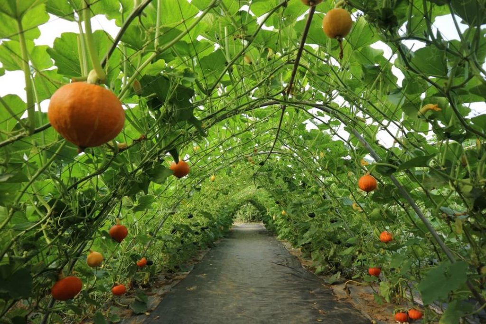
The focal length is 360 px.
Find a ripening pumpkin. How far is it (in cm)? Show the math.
Location: (86, 114)
Edges: (49, 103), (123, 125)
Span in the image = sqrt((123 - 49)^2 + (125 - 103)^2) = 77 px
Physical span ≈ 18.8 cm
Depth = focal length * physical span / span in the image = 360 * 18.8 / 77 = 87.9 cm
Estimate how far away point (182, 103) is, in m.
1.632
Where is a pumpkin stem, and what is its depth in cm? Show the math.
Location: (92, 45)
Edges: (85, 0), (101, 81)
Span in the image = sqrt((101 - 85)^2 + (81 - 0)^2) = 83 px
Physical span ≈ 21.7 cm
Depth = focal length * physical span / span in the image = 360 * 21.7 / 83 = 94.1 cm
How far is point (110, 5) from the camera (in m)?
1.606
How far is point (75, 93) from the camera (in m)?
0.880
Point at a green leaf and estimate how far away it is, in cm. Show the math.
Location: (443, 281)
Edges: (422, 296), (467, 264)
Span in the image = sqrt((467 - 422)^2 + (296 - 264)^2) = 55 px
Physical span ≈ 19.9 cm
Depth = focal length * physical span / span in the image = 360 * 19.9 / 55 = 130.3 cm
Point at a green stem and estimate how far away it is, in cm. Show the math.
Location: (26, 79)
Edges: (20, 18), (32, 134)
Span in the image = sqrt((32 - 20)^2 + (134 - 18)^2) = 117 px
Physical span ≈ 34.4 cm
Depth = focal length * physical span / span in the image = 360 * 34.4 / 117 = 105.8 cm
